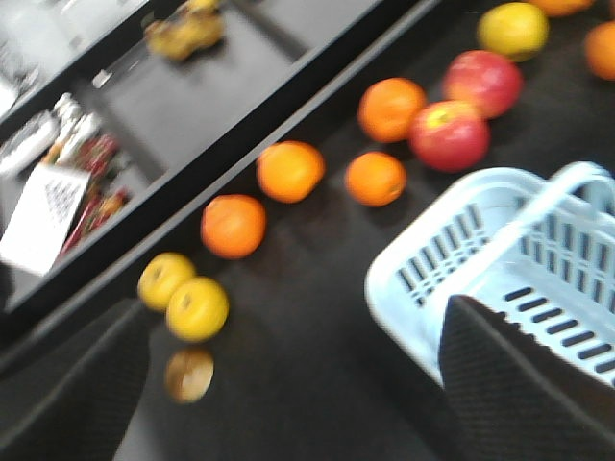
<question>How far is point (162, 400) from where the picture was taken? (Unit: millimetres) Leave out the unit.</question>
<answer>652</answer>
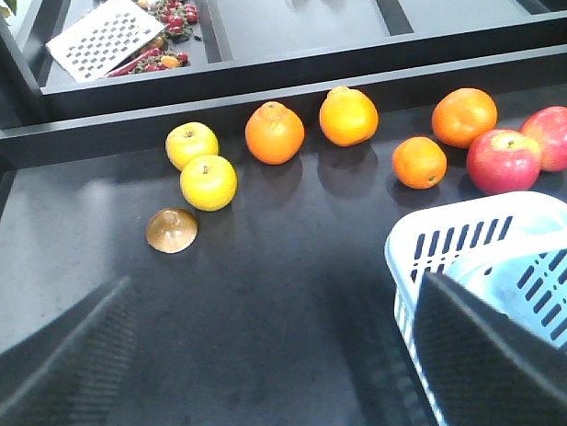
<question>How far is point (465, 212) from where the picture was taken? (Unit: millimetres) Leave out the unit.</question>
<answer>470</answer>
